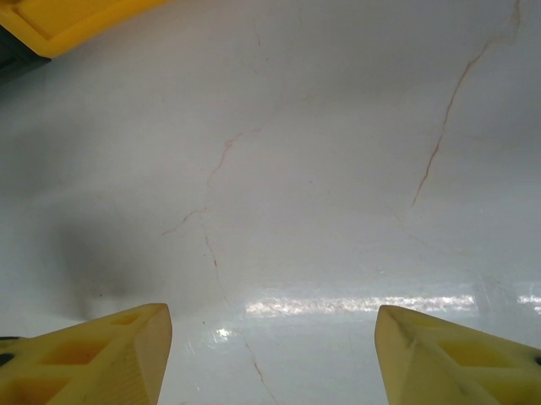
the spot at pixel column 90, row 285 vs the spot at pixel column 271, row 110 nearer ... spot at pixel column 271, row 110
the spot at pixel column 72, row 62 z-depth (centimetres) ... 23
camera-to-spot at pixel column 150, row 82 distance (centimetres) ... 20
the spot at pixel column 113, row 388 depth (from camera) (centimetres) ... 6
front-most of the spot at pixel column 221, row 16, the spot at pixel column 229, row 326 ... spot at pixel column 221, row 16
